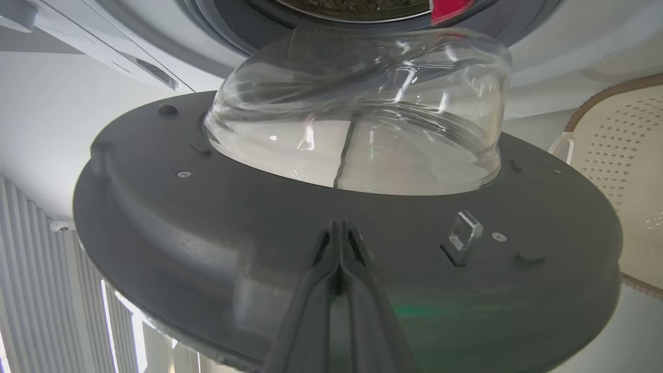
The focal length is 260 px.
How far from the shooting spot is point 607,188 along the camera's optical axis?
0.46m

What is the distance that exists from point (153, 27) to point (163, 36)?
0.02 metres

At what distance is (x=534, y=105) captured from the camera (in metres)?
0.43

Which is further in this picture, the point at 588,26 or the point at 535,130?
the point at 535,130

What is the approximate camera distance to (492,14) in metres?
0.28

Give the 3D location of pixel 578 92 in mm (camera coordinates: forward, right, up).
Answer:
(343, 354, 164)

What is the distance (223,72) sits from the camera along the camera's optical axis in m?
0.34

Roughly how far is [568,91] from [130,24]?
0.53m

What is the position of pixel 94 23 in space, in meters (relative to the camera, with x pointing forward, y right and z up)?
(0.215, -0.212, 0.167)

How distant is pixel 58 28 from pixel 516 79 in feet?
1.73

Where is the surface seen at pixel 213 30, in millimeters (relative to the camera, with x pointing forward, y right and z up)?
(253, -119, 182)

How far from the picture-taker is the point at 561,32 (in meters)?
0.23

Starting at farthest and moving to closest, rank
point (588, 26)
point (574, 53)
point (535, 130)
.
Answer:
point (535, 130)
point (574, 53)
point (588, 26)

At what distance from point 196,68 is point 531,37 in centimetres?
39.1

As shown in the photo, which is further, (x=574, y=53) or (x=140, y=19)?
(x=574, y=53)

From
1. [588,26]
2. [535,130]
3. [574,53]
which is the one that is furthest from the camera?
[535,130]

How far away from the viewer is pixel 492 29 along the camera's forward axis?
28.4 centimetres

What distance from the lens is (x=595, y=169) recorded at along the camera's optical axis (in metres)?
0.49

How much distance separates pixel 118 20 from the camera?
0.695 feet

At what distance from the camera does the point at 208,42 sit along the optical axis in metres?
0.27

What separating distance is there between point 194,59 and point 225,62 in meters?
0.04

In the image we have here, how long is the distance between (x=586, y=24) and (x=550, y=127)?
0.49 m
